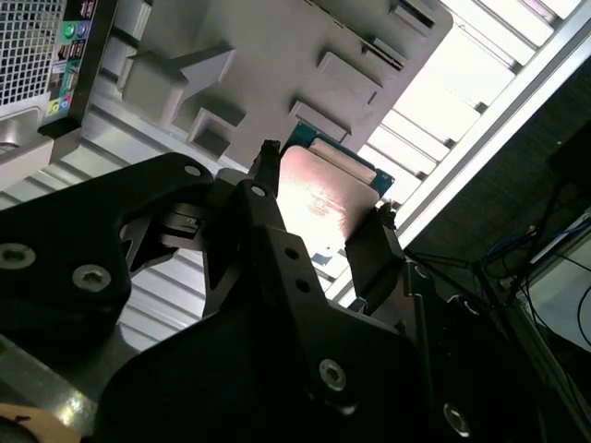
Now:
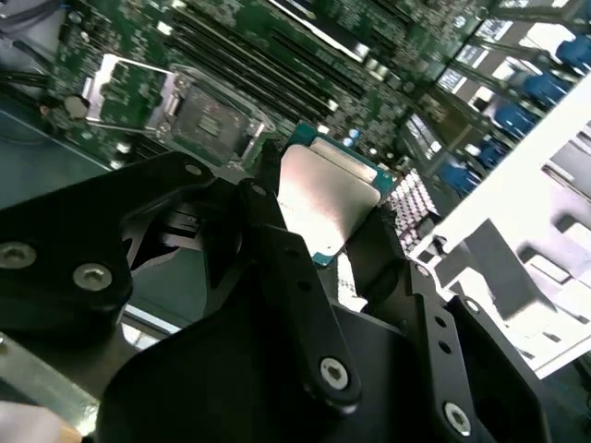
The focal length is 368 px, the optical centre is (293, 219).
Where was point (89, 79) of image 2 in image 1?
out of view
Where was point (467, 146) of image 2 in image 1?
out of view
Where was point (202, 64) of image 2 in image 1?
out of view
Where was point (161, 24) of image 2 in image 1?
out of view
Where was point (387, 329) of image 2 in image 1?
on the gripper
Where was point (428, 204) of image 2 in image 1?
out of view
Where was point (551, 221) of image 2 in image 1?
[311, 58]
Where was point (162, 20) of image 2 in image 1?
out of view
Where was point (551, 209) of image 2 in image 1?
[305, 40]
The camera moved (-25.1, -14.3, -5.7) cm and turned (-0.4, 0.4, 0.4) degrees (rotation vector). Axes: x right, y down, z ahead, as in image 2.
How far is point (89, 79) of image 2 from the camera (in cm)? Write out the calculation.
Match in image 1: out of view, so can't triangulate
Depth ≈ 26.7 cm
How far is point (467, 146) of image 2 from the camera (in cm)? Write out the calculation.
Match in image 1: out of view, so can't triangulate
Depth ≈ 21.5 cm
